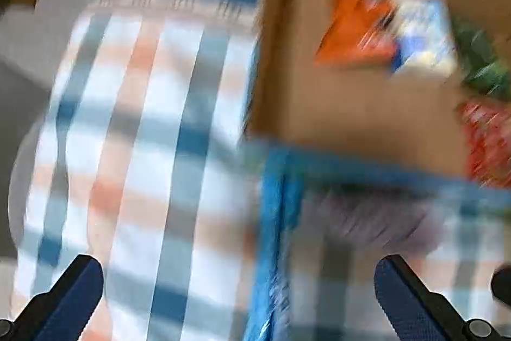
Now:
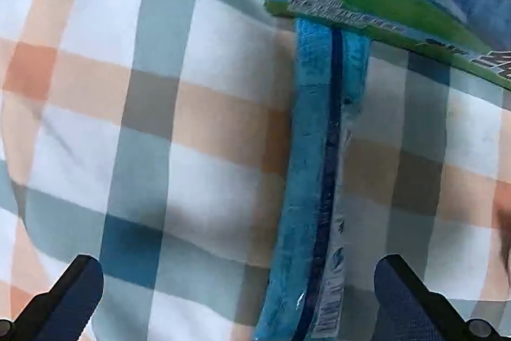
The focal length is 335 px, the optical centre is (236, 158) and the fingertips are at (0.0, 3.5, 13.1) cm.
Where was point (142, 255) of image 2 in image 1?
[176, 304]
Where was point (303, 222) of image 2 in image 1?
[266, 284]
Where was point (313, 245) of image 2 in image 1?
[271, 296]
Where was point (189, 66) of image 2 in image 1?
[203, 204]
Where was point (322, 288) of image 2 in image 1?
[277, 321]
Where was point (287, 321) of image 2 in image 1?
out of view
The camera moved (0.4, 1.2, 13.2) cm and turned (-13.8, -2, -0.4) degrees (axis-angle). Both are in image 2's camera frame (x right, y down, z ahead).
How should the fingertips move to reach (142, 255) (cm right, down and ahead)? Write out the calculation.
Same point in image 1: (176, 304)
Lens distortion: large, but it mostly cancels out here
Corrected for the turn = (176, 304) rotated by (13.8, 2, 0.4) degrees = (191, 215)
Parallax in x = 191 − 142 = 49 px
Pixels from centre = 191 − 236 = -45 px
Depth = (focal length × move right − pixels from centre × move ahead) / parallax = (335 × 0.4 − (-45) × 13.2) / 49 = (134 − (-594)) / 49 = 728 / 49 = 14.9 cm
Right of the camera ≈ -4.4 cm
Down from the camera ≈ 4.6 cm
From the fingertips = (right, down, depth) − fingertips = (-4.4, 4.6, 14.9) − (0.0, 3.5, 13.1) = (-4.4, 1.1, 1.8) cm
Between the fingers? no
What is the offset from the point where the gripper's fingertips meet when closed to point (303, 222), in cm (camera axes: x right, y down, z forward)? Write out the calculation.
Same point in image 1: (266, 284)
Lens distortion: too large to triangulate
Depth by eye ≈ 14.1 cm
Right of the camera = (x − centre x) × depth / focal length = (303 − 236) × 14.1 / 335 = 2.8 cm
Down from the camera = (y − centre y) × depth / focal length = (222 − 158) × 14.1 / 335 = 2.7 cm
From the fingertips = (right, down, depth) − fingertips = (2.8, 2.7, 14.1) − (0.0, 3.5, 13.1) = (2.8, -0.8, 1.0) cm
Between the fingers? maybe
